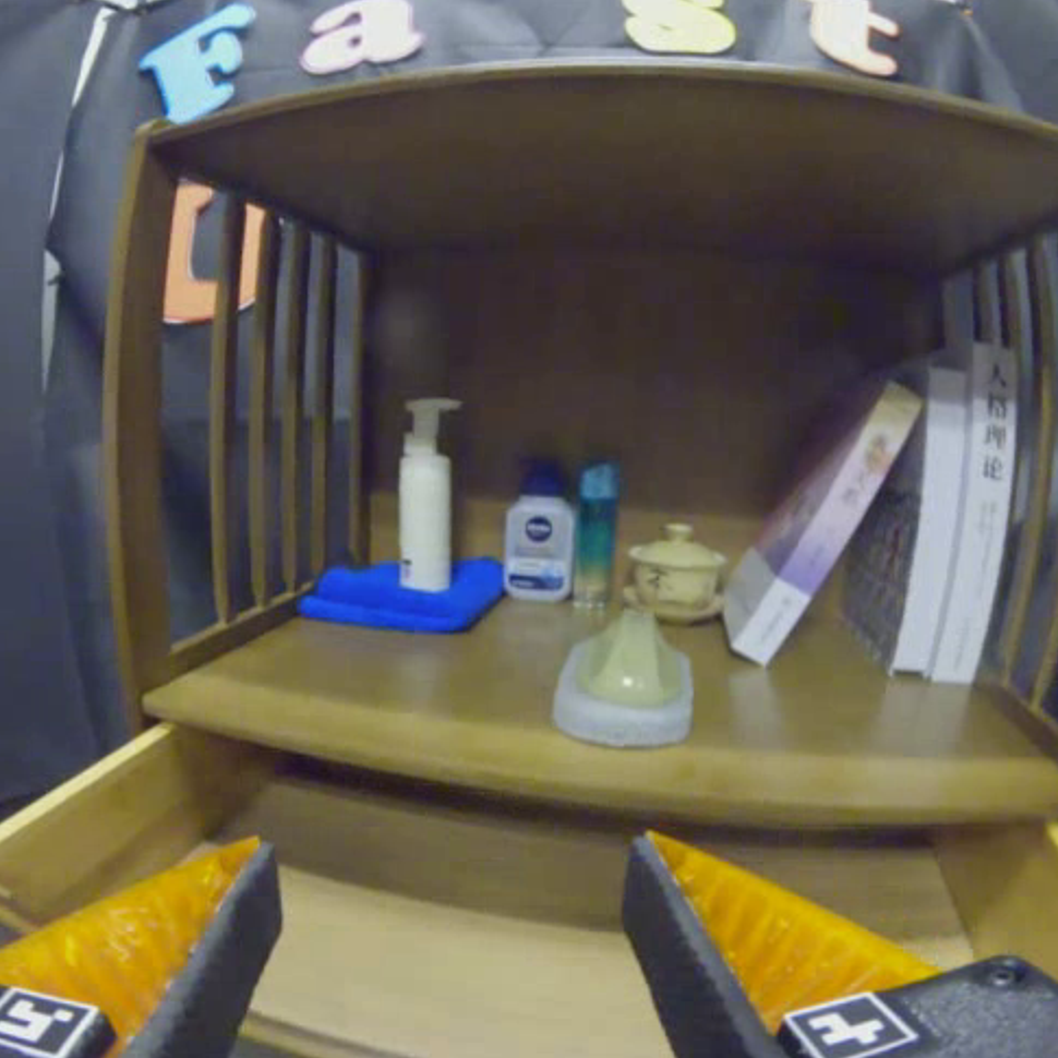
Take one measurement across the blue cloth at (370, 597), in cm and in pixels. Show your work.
Physical size ≈ 16.5 cm
Edge pixels: (299, 600), (502, 594)
Size in the image = √((502 - 299)² + (600 - 594)²) = 203 px
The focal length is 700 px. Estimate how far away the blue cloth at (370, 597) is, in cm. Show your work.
Depth = focal length · physical size / size in the image = 700 · 16.5 / 203 = 56.9 cm
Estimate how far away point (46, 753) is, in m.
1.039
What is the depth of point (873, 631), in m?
0.474
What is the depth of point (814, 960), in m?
0.084
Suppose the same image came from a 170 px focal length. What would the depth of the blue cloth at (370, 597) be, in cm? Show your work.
Depth = focal length · physical size / size in the image = 170 · 16.5 / 203 = 13.8 cm
